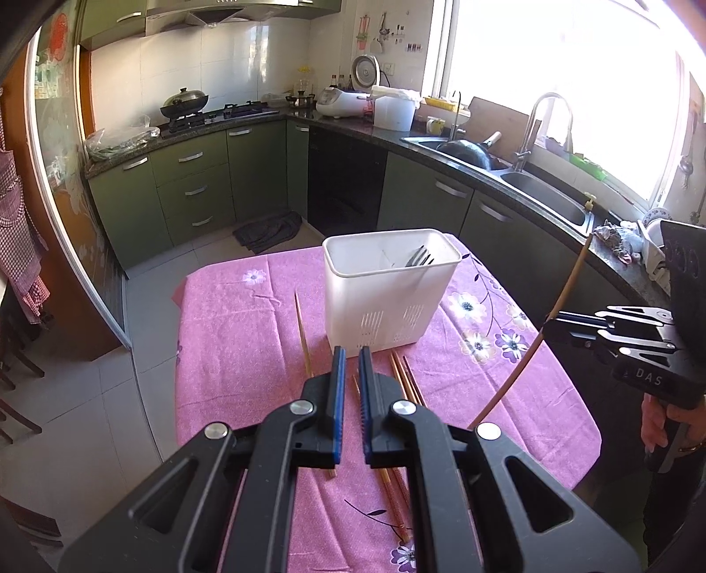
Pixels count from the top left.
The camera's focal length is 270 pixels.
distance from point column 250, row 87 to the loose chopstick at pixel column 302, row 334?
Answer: 2090 millimeters
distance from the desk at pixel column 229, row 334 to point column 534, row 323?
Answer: 886 millimeters
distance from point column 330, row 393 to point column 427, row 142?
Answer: 1203 millimeters
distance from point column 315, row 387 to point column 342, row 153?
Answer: 1301 millimeters
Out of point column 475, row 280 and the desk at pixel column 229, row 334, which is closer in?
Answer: the desk at pixel column 229, row 334
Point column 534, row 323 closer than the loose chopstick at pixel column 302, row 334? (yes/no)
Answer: no
